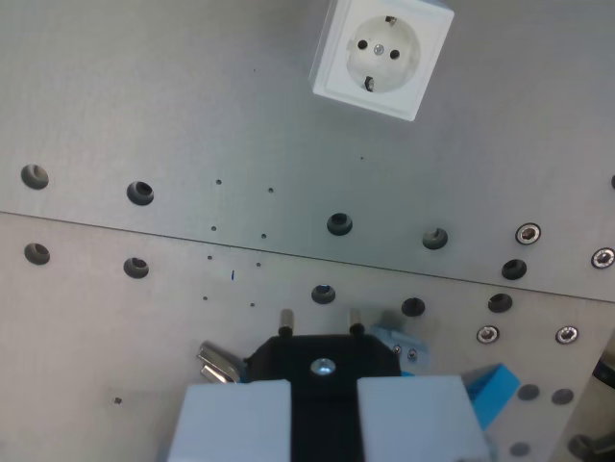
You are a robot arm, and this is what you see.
Depth estimate for the point at (574, 250), please.

Around 0.425 m.

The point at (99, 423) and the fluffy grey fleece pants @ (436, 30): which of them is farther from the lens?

Not in this picture.

Estimate how far from the lens the point at (46, 331) is.

Around 0.462 m.

Point to the worktop, then give the depth in meters.

(143, 106), 0.376 m

